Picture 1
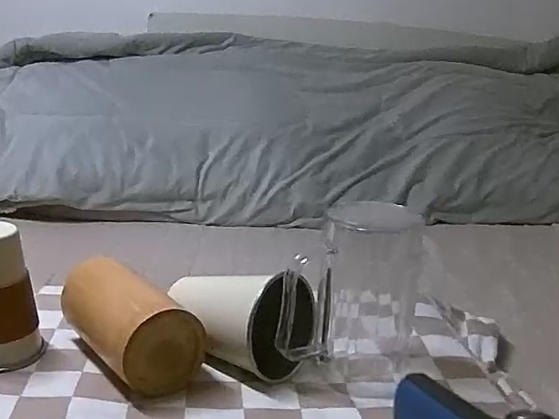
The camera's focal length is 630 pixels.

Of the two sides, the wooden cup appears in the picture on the left.
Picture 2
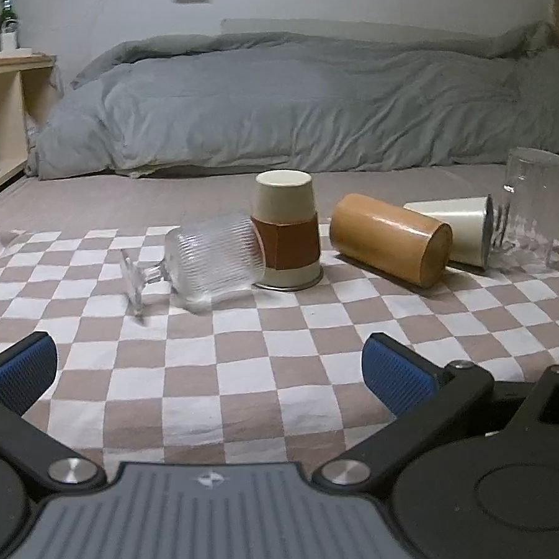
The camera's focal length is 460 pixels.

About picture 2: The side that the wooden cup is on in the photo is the right.
